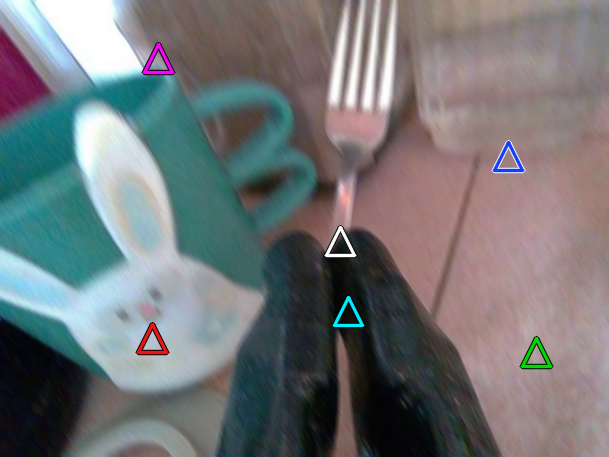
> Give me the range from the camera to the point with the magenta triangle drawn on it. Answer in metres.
0.162 m
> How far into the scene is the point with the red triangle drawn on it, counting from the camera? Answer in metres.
0.104 m
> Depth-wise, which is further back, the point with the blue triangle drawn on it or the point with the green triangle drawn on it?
The point with the blue triangle drawn on it
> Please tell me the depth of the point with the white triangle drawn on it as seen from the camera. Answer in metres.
0.100 m
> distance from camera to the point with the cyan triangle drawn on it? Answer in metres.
0.077 m
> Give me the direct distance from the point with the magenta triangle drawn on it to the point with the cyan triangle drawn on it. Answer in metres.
0.143 m
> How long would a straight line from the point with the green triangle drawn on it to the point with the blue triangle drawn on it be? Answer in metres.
0.100 m
